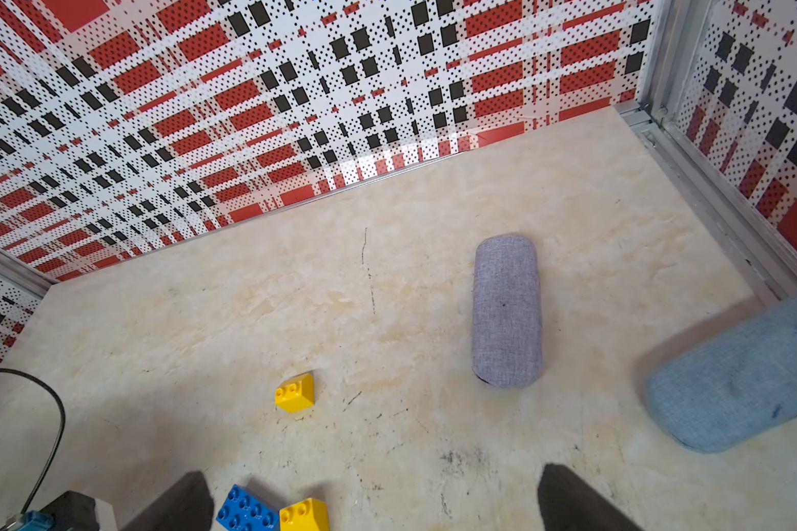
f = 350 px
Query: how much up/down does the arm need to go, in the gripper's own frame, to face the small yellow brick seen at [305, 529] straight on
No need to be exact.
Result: down by 21 centimeters
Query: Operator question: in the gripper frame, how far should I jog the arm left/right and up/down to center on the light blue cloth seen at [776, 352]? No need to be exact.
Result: right by 28 centimeters and down by 5 centimeters
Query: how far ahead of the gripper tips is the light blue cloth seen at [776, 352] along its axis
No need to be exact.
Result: 14 centimeters
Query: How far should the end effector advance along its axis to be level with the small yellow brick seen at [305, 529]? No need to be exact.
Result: 12 centimeters
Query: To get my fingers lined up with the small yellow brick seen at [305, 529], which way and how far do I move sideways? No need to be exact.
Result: left by 6 centimeters
